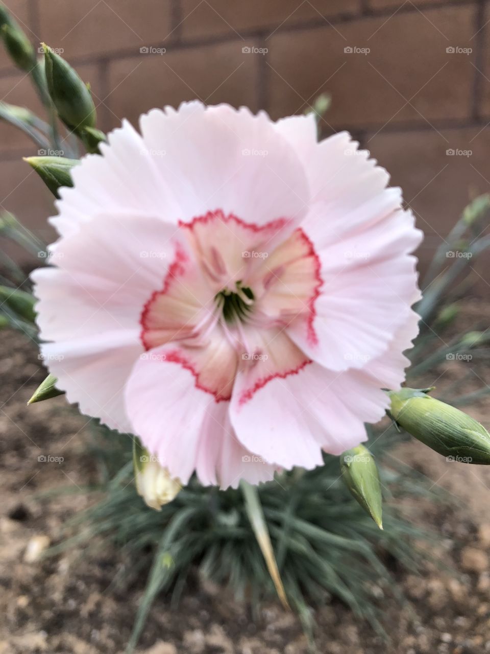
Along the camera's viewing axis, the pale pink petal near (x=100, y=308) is 2.6 inches out.
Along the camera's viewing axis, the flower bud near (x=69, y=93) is 3.3 inches out.
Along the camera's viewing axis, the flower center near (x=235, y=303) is 3.1 inches out.
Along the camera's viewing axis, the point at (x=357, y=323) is 2.8 inches out.
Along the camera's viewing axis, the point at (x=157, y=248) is 2.6 inches out.
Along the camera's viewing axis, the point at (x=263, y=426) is 2.8 inches out.
